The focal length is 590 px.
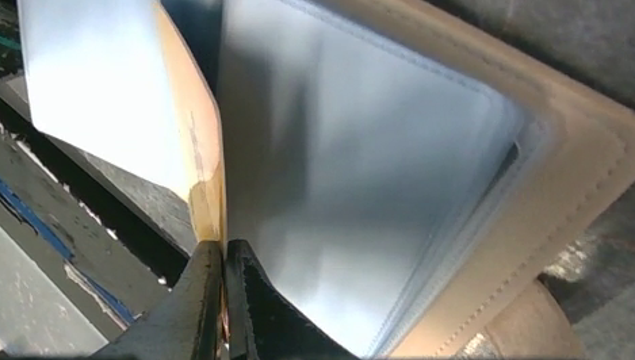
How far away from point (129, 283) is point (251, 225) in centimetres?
14.4

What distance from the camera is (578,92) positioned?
3.72 inches

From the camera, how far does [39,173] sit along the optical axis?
26.9 centimetres

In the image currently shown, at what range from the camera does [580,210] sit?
0.105 m

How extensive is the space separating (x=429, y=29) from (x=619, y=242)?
0.049 m

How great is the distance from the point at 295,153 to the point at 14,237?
28.6 centimetres

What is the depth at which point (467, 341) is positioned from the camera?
138 mm

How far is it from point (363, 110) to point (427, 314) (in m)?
0.053

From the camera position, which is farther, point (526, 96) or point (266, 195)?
point (266, 195)

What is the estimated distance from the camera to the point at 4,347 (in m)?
0.648

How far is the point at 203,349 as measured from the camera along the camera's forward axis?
78 millimetres

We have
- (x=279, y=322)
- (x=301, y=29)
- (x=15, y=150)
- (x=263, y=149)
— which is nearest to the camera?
(x=279, y=322)

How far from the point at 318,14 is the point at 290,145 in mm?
31

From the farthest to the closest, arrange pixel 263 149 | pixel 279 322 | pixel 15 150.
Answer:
pixel 15 150 > pixel 263 149 > pixel 279 322

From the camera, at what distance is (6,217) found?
0.332m

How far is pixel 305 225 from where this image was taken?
0.458 feet

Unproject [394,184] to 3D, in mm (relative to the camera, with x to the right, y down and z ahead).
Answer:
(15, 1, 119)

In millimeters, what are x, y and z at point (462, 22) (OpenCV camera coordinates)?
(23, -26, 101)

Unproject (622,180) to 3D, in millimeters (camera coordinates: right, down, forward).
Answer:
(47, 0, 98)

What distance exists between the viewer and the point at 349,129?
0.118 metres

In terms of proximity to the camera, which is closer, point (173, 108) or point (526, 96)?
point (526, 96)

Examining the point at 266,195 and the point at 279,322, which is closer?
the point at 279,322
